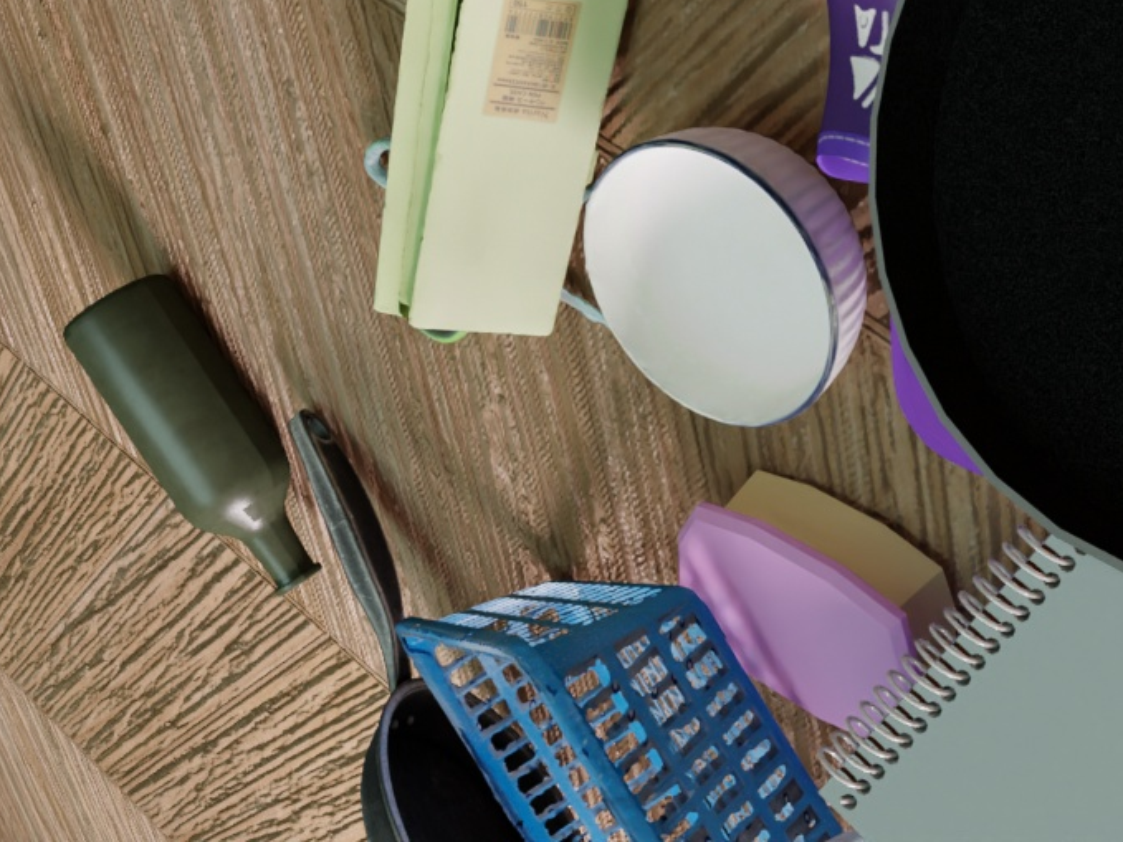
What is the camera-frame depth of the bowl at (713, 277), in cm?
58.7
